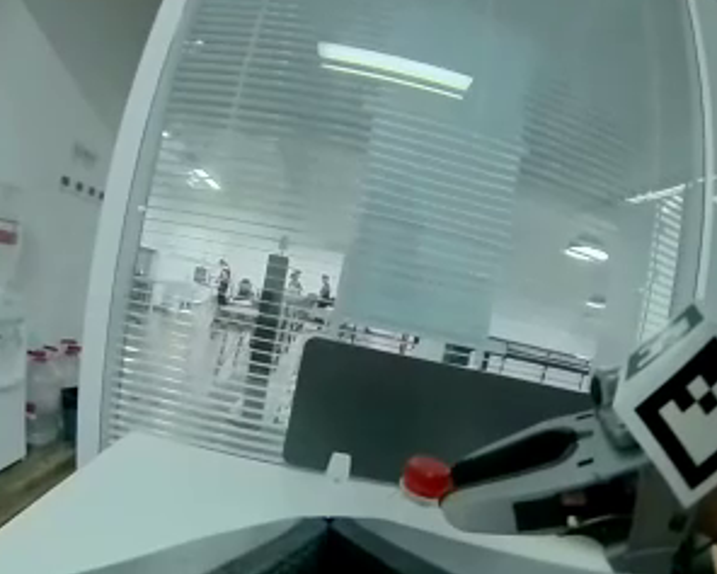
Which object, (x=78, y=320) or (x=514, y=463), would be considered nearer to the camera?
(x=514, y=463)

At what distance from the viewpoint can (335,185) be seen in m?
0.686

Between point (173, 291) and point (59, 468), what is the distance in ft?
5.162

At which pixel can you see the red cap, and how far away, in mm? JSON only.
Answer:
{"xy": [427, 478], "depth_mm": 224}

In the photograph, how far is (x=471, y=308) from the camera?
2.337 ft

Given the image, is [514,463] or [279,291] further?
[279,291]

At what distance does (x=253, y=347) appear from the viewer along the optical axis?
2.167 ft

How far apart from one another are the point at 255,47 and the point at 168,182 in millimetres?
326

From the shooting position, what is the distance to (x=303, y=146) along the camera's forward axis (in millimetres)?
679

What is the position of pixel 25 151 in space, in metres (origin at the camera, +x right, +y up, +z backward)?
(-1.619, 0.736, -1.369)

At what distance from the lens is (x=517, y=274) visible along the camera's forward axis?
72.0 cm

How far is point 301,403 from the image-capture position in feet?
1.969

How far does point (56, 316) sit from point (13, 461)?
890 millimetres

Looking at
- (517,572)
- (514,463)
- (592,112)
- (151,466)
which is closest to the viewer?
(517,572)

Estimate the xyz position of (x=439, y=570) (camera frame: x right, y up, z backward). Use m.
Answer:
(0.019, -0.062, -0.066)

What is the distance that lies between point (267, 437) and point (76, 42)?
2.344m

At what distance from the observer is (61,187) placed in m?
1.699

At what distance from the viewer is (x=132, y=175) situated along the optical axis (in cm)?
60.1
